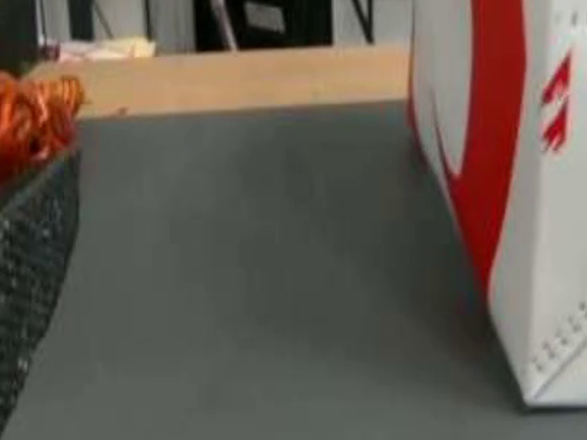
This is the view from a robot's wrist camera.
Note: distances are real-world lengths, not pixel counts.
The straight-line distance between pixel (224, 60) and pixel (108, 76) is 13.1 cm.
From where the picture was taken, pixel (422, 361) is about 26.5 cm away.
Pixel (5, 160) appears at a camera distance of 42.2 cm.
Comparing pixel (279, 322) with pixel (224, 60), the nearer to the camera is pixel (279, 322).
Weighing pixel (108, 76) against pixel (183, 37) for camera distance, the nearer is pixel (108, 76).
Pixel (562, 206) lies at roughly 21.0 cm from the camera.
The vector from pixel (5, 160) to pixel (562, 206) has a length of 32.9 cm.
